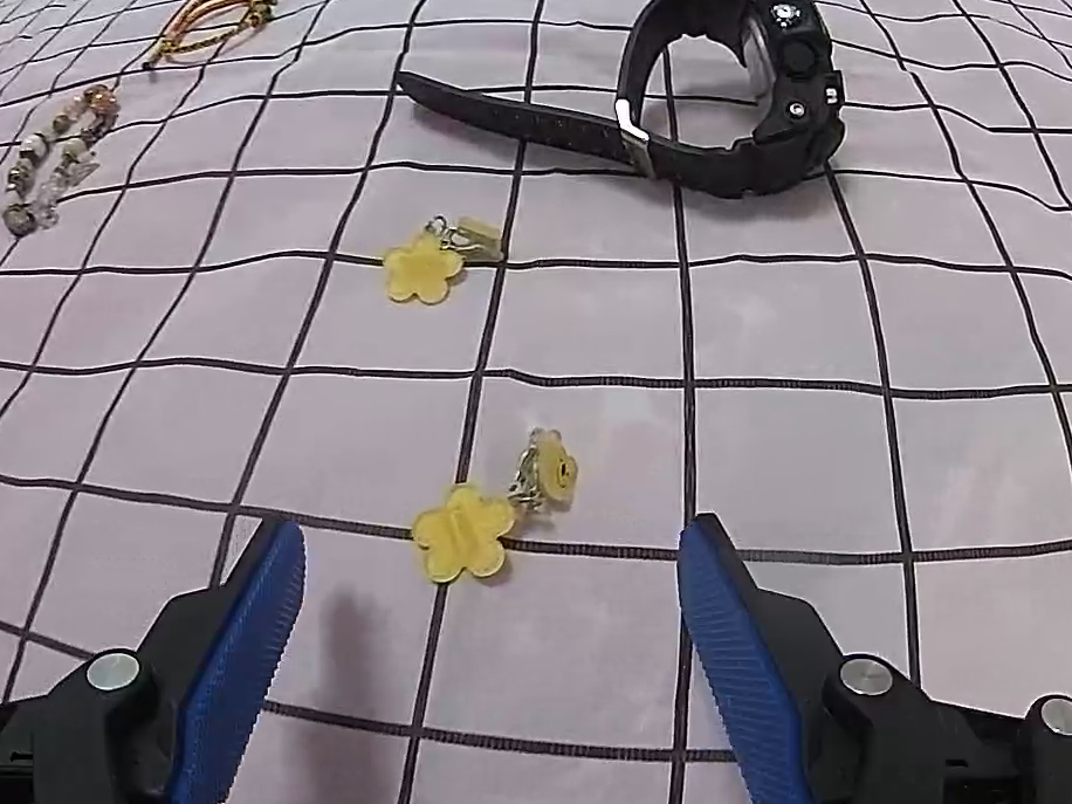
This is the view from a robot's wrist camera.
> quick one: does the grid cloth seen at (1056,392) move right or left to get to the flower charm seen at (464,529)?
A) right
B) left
B
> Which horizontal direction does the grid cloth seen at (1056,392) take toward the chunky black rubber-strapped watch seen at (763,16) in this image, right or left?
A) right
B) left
B
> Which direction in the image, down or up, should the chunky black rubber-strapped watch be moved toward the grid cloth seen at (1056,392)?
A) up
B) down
B
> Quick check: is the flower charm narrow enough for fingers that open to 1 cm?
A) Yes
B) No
B
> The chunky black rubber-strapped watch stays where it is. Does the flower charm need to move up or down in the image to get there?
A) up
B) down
A
